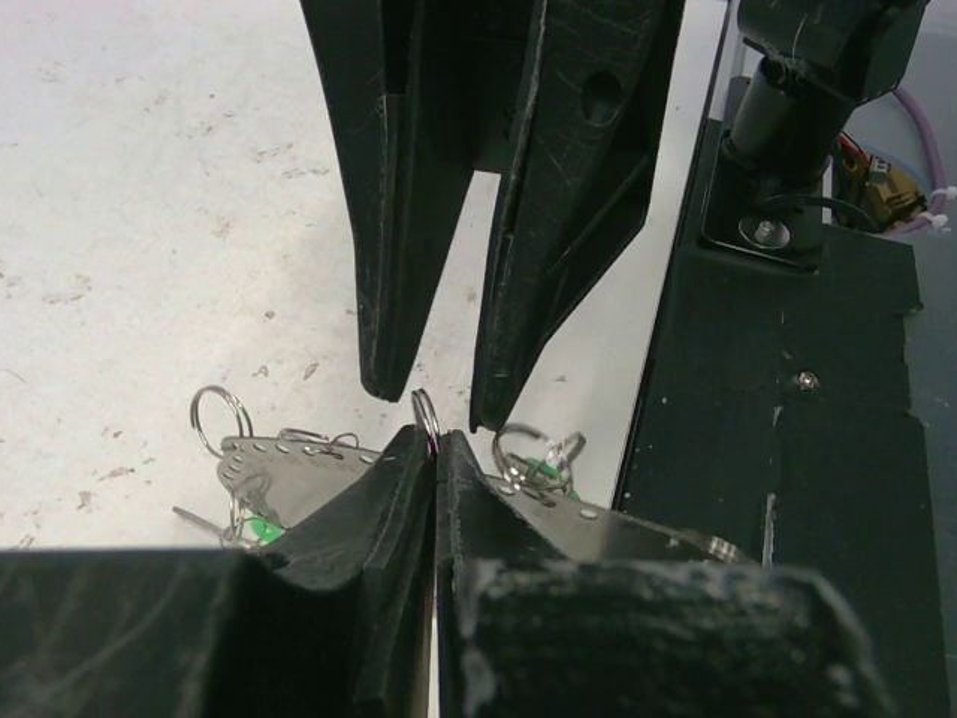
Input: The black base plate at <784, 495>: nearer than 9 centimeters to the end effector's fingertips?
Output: no
